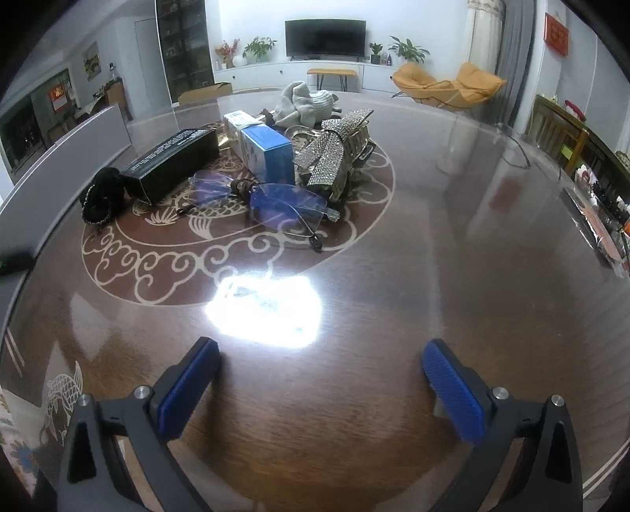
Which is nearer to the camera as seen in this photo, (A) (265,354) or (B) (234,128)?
(A) (265,354)

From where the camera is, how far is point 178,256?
0.155 m

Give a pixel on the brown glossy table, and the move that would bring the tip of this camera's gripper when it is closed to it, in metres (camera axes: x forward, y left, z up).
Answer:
(453, 256), offset (0.025, -0.095, 0.047)

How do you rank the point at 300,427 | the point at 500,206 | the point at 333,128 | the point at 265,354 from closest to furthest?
the point at 300,427, the point at 265,354, the point at 333,128, the point at 500,206

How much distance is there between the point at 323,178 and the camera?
0.498 ft

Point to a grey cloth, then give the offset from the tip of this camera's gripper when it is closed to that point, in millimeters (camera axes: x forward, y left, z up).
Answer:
[305,101], offset (116, 16, 245)

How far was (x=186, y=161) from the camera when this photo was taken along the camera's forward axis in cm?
20.1

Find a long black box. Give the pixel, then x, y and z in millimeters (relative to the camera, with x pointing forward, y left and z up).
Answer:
(171,164), at (186, 140, 103)

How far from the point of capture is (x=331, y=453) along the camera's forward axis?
0.087m

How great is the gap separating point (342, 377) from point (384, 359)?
2.3 centimetres

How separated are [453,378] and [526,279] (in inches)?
5.30

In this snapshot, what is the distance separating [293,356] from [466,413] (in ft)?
0.275

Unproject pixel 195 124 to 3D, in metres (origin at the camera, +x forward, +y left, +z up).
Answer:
(0.345, 0.223, 0.269)

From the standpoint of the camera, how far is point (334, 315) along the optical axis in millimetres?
130

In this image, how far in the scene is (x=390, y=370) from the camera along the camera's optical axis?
0.364 feet

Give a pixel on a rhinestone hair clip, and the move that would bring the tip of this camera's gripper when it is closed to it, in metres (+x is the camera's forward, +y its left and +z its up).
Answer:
[335,154], offset (0.028, -0.011, 0.119)

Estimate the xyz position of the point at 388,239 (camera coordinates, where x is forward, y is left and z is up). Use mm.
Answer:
(163, -49, 22)

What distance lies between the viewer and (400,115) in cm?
33.9

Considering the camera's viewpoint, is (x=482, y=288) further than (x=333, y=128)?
No

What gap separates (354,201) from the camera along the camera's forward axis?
186mm

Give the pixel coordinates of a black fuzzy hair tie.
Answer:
(100, 197)

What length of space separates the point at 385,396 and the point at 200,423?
0.092m
